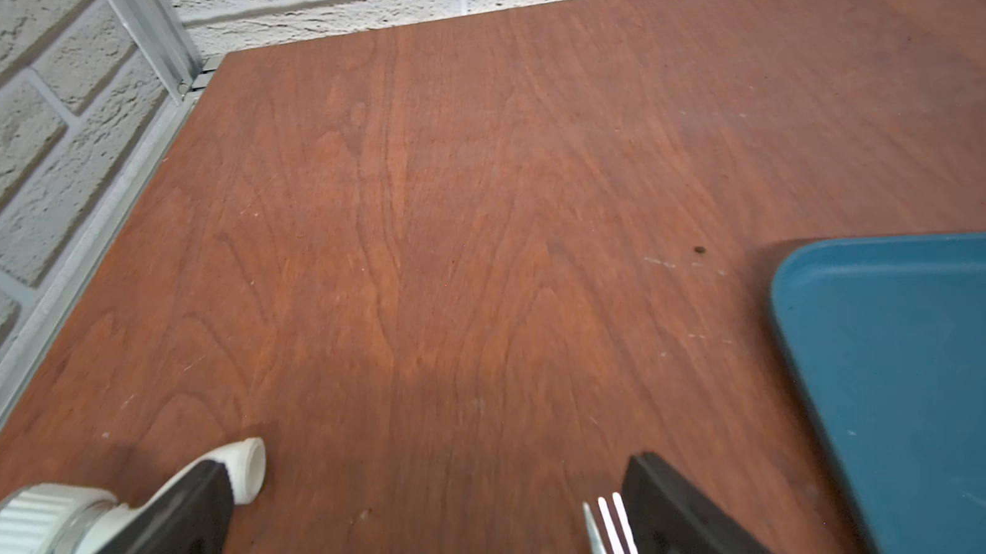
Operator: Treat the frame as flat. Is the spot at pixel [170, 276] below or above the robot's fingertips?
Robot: In the frame, the spot at pixel [170, 276] is above the robot's fingertips.
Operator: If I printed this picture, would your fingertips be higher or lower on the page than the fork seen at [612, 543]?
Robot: In the picture, the fingertips appear higher than the fork seen at [612, 543].
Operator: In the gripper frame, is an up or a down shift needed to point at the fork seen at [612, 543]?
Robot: It's down.
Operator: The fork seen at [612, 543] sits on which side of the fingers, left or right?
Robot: My answer: right.
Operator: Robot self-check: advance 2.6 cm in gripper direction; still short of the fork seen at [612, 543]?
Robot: No
